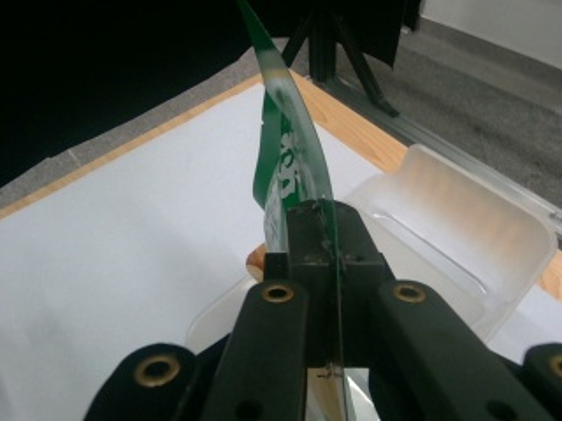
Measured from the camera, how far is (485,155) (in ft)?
4.166

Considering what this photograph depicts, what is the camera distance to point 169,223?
39.1 centimetres

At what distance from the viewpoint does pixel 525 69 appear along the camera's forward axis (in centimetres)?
145.3

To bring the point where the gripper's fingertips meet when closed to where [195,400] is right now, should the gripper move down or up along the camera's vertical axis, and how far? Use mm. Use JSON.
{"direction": "down", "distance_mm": 21}

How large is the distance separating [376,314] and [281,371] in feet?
0.079

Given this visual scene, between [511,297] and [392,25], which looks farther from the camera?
[392,25]

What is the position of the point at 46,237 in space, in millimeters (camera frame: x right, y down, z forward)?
(-243, 28, 397)

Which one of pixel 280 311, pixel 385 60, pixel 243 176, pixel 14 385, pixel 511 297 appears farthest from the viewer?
pixel 385 60

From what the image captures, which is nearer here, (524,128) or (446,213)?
(446,213)

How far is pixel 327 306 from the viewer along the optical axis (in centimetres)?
8.1

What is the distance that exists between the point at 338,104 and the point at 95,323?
1.246 feet

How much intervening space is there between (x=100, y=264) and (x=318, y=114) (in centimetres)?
30.8

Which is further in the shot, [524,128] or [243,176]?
[524,128]

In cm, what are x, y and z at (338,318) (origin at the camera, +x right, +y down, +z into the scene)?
(1.2, 2.2, 7.8)

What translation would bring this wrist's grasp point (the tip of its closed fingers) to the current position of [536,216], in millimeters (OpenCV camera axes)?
(160, -2, 138)

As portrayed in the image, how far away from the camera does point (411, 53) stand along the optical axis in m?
1.630

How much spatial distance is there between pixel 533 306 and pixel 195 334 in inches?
10.50

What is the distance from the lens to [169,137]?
0.471 meters

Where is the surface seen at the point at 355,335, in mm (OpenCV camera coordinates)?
(16, 26, 79)

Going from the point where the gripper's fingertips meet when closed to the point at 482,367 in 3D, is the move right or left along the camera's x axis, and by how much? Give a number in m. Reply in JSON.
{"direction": "right", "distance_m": 0.018}

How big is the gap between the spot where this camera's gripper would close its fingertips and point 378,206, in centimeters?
26.2

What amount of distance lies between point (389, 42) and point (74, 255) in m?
1.369

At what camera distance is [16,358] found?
12.70 inches

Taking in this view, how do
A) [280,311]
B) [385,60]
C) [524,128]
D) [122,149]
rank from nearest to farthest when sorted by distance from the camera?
[280,311] < [122,149] < [524,128] < [385,60]

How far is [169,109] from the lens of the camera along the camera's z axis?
1392 millimetres

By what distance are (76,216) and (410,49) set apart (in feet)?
5.334

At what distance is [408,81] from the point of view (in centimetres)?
152.8
